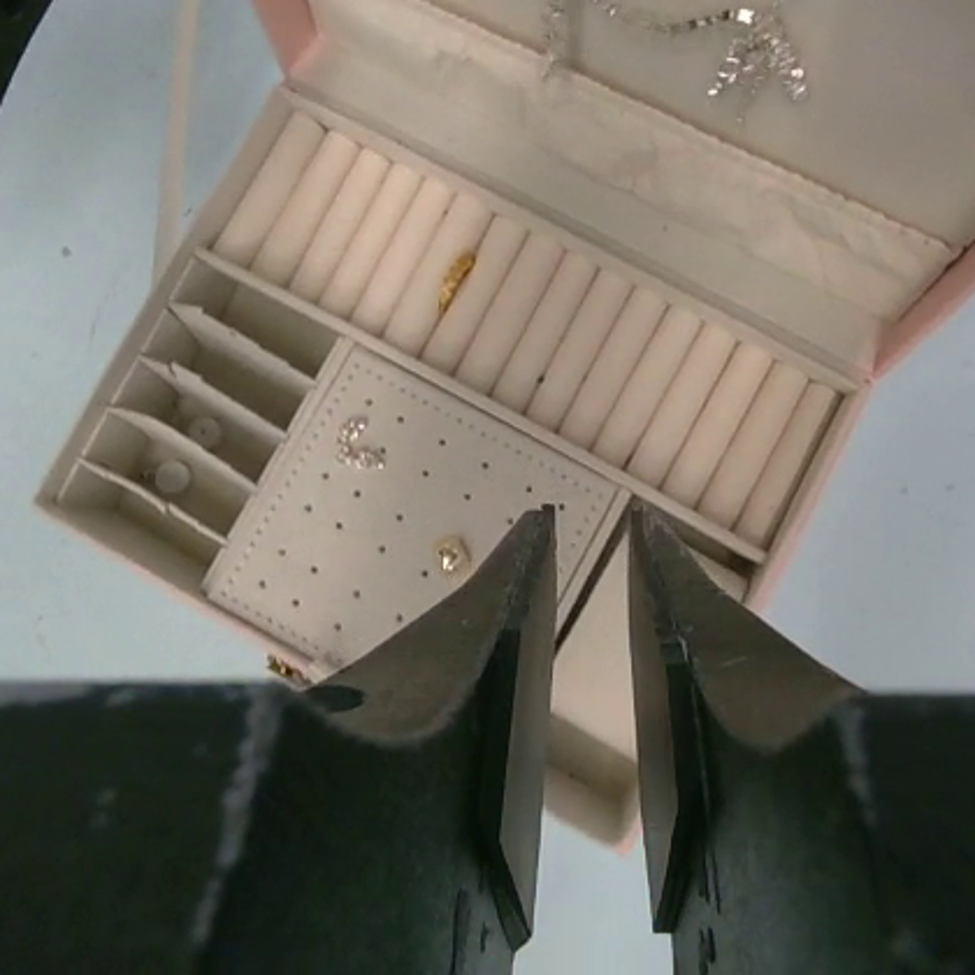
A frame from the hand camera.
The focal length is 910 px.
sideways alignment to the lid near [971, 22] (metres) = right by 0.074
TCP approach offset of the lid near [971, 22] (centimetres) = 9.0
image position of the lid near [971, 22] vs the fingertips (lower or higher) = higher
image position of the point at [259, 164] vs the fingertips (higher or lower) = higher
